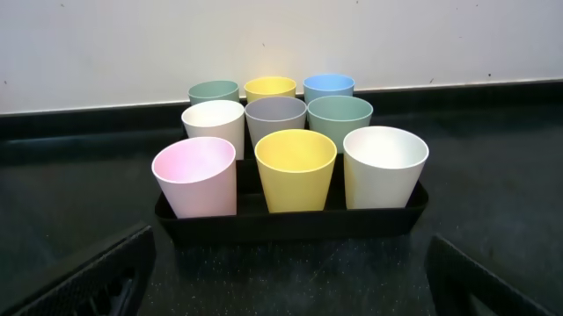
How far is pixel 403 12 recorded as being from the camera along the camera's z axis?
1.423 ft

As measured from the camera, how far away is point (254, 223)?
0.868ft

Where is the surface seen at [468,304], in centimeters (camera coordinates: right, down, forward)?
(5.4, 4.1, 7.9)

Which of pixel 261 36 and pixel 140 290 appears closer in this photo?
pixel 140 290

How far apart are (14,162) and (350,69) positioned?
0.571 metres

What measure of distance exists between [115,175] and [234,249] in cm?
23.6

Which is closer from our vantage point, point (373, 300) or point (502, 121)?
point (373, 300)

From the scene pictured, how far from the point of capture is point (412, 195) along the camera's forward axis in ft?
0.944

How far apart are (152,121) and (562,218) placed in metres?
0.577

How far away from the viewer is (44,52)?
457 mm

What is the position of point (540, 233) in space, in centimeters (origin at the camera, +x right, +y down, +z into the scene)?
(26.0, 7.3, 27.7)

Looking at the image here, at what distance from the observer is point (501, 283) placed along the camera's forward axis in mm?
69

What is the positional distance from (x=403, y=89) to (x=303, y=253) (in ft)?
1.149

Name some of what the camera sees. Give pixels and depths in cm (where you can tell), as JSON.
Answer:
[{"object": "pink cup", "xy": [195, 175]}, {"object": "black tray", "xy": [290, 226], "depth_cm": 27.0}, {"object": "cream cup", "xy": [385, 165]}, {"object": "yellow cup", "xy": [296, 169]}]

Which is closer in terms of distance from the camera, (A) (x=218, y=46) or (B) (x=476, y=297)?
(B) (x=476, y=297)

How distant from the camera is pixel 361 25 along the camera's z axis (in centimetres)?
44.1

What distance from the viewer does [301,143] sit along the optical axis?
29.5 centimetres

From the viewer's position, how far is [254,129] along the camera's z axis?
1.098 ft
